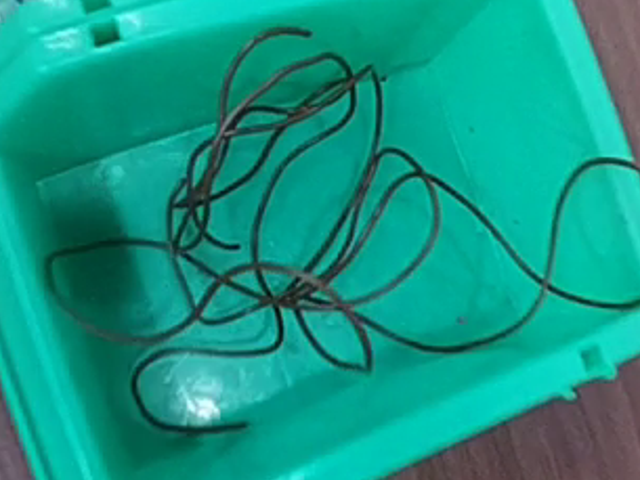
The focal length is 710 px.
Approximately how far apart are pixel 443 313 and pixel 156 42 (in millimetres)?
137

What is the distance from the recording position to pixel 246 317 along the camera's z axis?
22.9 cm

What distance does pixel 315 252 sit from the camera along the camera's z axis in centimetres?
23.7

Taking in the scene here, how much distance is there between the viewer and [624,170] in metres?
0.181

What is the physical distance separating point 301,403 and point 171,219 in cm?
7.3

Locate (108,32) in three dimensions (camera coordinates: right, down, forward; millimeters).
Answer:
(-49, -48, 155)

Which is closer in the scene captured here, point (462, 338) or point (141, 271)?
point (141, 271)

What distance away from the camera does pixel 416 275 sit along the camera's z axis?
244mm

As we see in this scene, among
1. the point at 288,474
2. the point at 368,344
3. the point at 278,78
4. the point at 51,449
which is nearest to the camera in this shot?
the point at 288,474

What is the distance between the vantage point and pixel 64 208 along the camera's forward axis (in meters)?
0.220

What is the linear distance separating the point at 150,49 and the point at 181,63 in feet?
0.055

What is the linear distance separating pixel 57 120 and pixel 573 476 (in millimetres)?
217

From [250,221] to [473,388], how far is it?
10.1cm

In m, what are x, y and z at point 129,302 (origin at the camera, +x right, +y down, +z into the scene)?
(-0.061, 0.019, 0.221)

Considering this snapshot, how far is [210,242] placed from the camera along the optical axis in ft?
0.752

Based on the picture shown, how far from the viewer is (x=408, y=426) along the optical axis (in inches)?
6.18

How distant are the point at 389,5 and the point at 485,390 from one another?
104 millimetres

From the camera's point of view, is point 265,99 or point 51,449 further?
point 265,99

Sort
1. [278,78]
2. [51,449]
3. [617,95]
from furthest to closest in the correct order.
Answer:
[617,95] > [278,78] > [51,449]

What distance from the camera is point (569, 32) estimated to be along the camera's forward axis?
0.603 ft

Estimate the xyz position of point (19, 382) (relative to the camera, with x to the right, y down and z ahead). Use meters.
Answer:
(-0.082, 0.037, 0.180)

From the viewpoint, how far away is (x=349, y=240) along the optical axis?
23.8 centimetres
